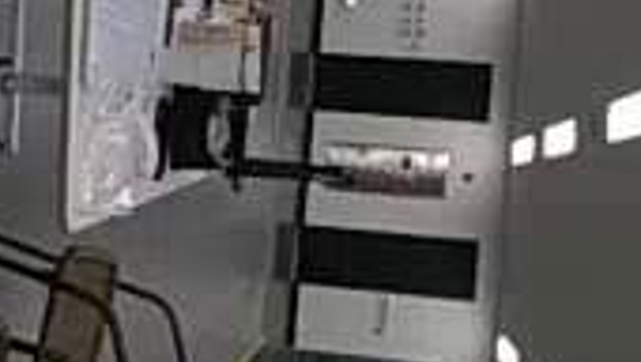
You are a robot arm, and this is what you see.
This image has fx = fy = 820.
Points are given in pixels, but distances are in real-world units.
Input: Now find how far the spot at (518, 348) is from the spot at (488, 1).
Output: Best guess: 4129 millimetres.
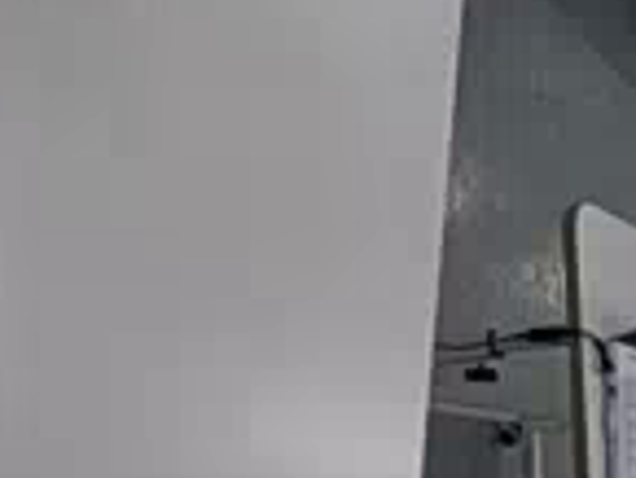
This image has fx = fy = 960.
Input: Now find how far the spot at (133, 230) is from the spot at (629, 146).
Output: Best guess: 2917 millimetres.
